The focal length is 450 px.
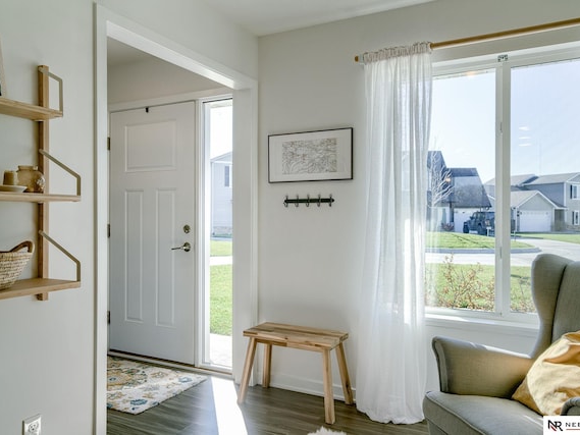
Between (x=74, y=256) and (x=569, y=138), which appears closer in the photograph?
(x=74, y=256)

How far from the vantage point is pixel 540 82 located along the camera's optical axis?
8.65 ft

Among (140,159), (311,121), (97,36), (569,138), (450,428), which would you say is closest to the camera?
(450,428)

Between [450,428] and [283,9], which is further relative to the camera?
[283,9]

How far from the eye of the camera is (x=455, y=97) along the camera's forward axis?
2860 mm

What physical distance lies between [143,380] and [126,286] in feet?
2.99

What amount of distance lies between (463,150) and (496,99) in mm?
352

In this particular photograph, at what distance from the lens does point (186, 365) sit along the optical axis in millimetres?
3647

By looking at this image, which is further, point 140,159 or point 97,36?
point 140,159

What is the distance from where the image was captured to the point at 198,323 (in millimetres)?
3612

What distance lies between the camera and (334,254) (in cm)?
309

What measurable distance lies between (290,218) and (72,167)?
1578 mm

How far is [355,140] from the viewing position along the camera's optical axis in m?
3.01

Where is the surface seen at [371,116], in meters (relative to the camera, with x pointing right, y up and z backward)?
(0.51, 0.63, -2.83)

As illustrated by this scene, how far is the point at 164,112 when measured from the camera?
3.78 metres

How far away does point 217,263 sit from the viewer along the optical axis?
3985 mm

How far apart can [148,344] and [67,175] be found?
2221 mm

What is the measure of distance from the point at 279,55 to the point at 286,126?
0.53m

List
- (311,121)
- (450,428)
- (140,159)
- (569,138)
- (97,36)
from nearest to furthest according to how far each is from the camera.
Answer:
(450,428), (97,36), (569,138), (311,121), (140,159)

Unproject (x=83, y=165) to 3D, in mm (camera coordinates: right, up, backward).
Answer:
(-946, 238, -2073)

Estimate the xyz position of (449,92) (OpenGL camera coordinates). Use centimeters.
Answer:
(101, 80, -288)

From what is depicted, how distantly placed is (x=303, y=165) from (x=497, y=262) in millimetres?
1393

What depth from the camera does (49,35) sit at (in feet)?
6.32
